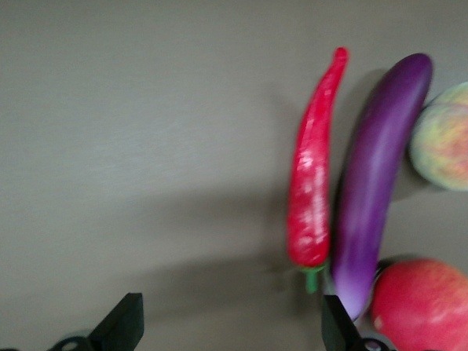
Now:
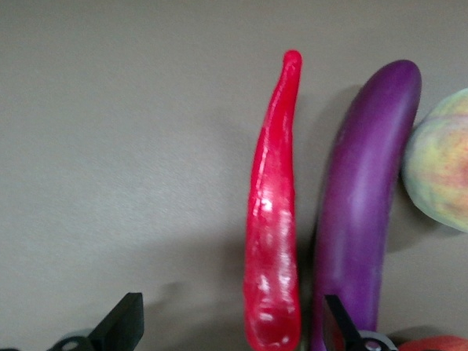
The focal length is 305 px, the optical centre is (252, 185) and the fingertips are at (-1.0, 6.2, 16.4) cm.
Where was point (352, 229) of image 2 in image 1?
[370, 183]
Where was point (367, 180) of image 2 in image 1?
[384, 149]
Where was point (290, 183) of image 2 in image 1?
[327, 147]
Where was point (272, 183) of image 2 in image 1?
[312, 147]
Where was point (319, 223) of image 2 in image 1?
[344, 177]
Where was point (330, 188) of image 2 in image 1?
[356, 152]
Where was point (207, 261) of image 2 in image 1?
[258, 200]
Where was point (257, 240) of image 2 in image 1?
[300, 188]
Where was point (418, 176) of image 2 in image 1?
[421, 147]
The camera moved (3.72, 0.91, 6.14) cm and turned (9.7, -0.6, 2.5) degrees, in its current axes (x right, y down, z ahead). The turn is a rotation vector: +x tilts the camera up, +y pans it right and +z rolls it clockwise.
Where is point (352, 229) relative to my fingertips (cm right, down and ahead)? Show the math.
Same point in image 1: (370, 183)
Lens distortion: small
Without the rotation = (370, 183) rotated by (-9.7, 0.6, -2.5) degrees = (376, 230)
Parallax in x = 376 − 352 = 24 px
Pixels from centre = 376 − 252 = 124 px
Depth = (focal length × move right − pixels from centre × move ahead) ÷ parallax = (305 × 3.72 − 124 × 6.14) ÷ 24 = (1134.6 − 761.36) ÷ 24 = 373.24 ÷ 24 = 15.6 cm
Right of the camera = (x − centre x) × depth ÷ focal length = (352 − 252) × 15.6 ÷ 305 = 5.1 cm
Down from the camera = (y − centre y) × depth ÷ focal length = (229 − 185) × 15.6 ÷ 305 = 2.3 cm
Offset = (right, down, depth) − fingertips = (5.1, 2.3, 15.6) − (-1.0, 6.2, 16.4) = (6.1, -3.9, -0.8) cm
Between the fingers? no
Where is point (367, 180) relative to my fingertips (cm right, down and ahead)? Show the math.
Same point in image 1: (384, 149)
Lens distortion: small
Without the rotation = (384, 149) rotated by (-9.7, 0.6, -2.5) degrees = (386, 195)
Parallax in x = 386 − 367 = 19 px
Pixels from centre = 386 − 252 = 134 px
Depth = (focal length × move right − pixels from centre × move ahead) ÷ parallax = (305 × 3.72 − 134 × 6.14) ÷ 19 = (1134.6 − 822.76) ÷ 19 = 311.84 ÷ 19 = 16.4 cm
Right of the camera = (x − centre x) × depth ÷ focal length = (367 − 252) × 16.4 ÷ 305 = 6.2 cm
Down from the camera = (y − centre y) × depth ÷ focal length = (180 − 185) × 16.4 ÷ 305 = -0.3 cm
Offset = (right, down, depth) − fingertips = (6.2, -0.3, 16.4) − (-1.0, 6.2, 16.4) = (7.2, -6.5, 0.0) cm
Between the fingers? no
